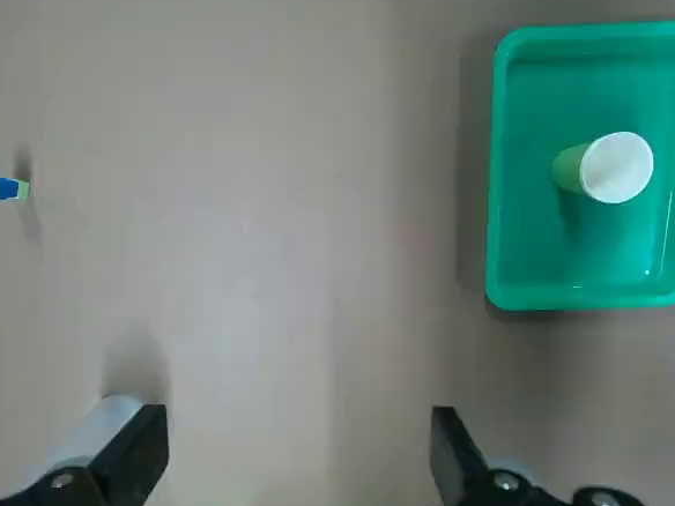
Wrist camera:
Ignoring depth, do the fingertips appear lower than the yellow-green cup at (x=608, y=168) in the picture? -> Yes.
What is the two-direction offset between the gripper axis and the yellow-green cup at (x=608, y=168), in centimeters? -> It's 28.7 centimeters right and 11.3 centimeters up.
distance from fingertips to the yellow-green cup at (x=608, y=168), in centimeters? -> It's 44.0 centimeters.
